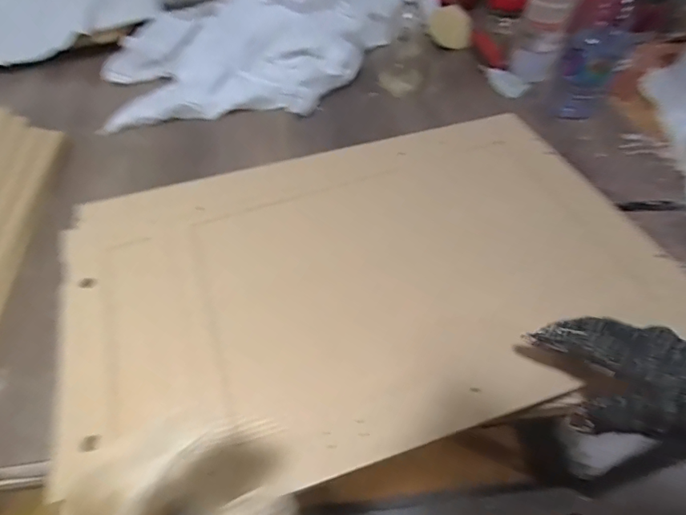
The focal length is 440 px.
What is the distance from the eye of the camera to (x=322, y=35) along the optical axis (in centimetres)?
73.6

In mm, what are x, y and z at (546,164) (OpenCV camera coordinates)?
(259, -121, 602)

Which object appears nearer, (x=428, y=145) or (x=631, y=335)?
(x=631, y=335)

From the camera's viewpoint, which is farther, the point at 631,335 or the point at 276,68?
the point at 276,68

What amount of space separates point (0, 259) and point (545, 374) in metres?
0.613

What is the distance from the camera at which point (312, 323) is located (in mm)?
456

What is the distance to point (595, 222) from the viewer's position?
54.7 centimetres

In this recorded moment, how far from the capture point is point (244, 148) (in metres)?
0.677

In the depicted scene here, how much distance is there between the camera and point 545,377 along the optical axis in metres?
0.429

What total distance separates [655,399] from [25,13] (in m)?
1.171

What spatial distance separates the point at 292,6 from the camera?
0.806 meters

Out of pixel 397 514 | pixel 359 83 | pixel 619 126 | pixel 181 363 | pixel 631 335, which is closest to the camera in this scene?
pixel 631 335

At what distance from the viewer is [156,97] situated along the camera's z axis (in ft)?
2.404

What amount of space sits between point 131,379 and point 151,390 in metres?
0.023

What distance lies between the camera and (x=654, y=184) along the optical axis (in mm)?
619

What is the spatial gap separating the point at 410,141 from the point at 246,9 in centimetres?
43.0

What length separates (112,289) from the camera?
0.483 m

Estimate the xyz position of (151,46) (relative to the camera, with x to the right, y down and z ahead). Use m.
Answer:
(-0.377, -0.411, 0.844)

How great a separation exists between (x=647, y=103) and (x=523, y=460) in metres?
0.858

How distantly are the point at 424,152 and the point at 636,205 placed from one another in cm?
27.5

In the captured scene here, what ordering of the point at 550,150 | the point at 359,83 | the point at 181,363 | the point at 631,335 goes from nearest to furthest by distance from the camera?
the point at 631,335 < the point at 181,363 < the point at 550,150 < the point at 359,83

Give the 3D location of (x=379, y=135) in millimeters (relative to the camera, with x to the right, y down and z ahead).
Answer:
(53, -189, 705)
